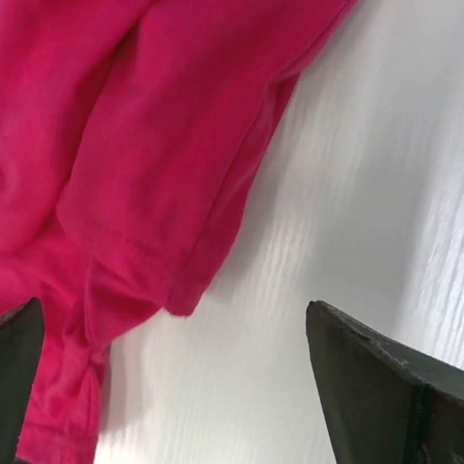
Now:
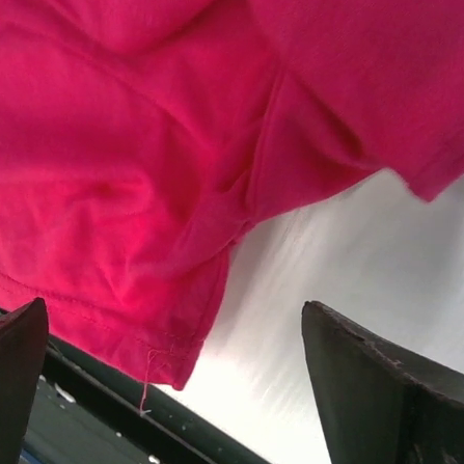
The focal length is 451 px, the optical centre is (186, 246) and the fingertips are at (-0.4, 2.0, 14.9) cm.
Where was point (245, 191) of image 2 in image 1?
[83, 331]
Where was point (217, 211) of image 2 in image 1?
[71, 347]
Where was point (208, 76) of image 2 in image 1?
[62, 257]
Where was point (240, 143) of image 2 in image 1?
[82, 298]
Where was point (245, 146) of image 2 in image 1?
[84, 300]
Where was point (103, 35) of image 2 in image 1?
out of view
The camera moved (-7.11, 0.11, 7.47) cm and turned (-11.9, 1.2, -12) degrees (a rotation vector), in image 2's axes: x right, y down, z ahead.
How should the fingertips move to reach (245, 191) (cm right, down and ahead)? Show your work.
Match in image 1: (83, 331)
Lens distortion: small
With the camera's turn undone = (83, 331) rotated by (11.9, -1.2, 12) degrees = (69, 213)
Parallax in x = 69 - 245 = -176 px
Pixels from centre = 69 - 186 = -117 px
Depth = (focal length * move right - pixels from centre * move ahead) / parallax = (451 * (-7.11) - (-117) * 7.47) / (-176) = (-3206.61 - (-873.99)) / (-176) = -2332.62 / (-176) = 13.3 cm
Right of the camera = (x - centre x) * depth / focal length = (245 - 186) * 13.3 / 451 = 1.7 cm
Down from the camera = (y - centre y) * depth / focal length = (191 - 246) * 13.3 / 451 = -1.6 cm
Offset = (right, down, depth) - fingertips = (1.7, -1.6, 13.3) - (-0.4, 2.0, 14.9) = (2.1, -3.6, -1.6) cm
If I closed now, would that point be between the fingertips? no
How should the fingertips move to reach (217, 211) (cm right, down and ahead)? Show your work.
Match in image 1: (71, 347)
Lens distortion: small
With the camera's turn undone = (71, 347) rotated by (11.9, -1.2, 12) degrees = (55, 226)
Parallax in x = 55 - 217 = -162 px
Pixels from centre = 55 - 186 = -131 px
Depth = (focal length * move right - pixels from centre * move ahead) / parallax = (451 * (-7.11) - (-131) * 7.47) / (-162) = (-3206.61 - (-978.57)) / (-162) = -2228.04 / (-162) = 13.8 cm
Right of the camera = (x - centre x) * depth / focal length = (217 - 186) * 13.8 / 451 = 0.9 cm
Down from the camera = (y - centre y) * depth / focal length = (211 - 246) * 13.8 / 451 = -1.1 cm
Offset = (right, down, depth) - fingertips = (0.9, -1.1, 13.8) - (-0.4, 2.0, 14.9) = (1.3, -3.1, -1.1) cm
If I closed now, would that point be between the fingertips? no
